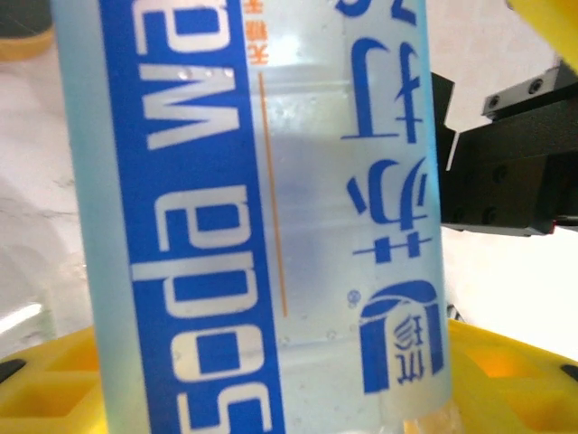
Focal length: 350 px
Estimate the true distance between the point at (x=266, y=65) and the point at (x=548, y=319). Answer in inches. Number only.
27.2

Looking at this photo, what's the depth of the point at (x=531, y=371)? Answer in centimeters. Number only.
6.6

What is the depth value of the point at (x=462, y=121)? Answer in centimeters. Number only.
55.9

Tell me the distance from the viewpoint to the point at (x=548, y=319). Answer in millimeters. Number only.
563

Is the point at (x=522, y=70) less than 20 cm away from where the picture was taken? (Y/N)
N

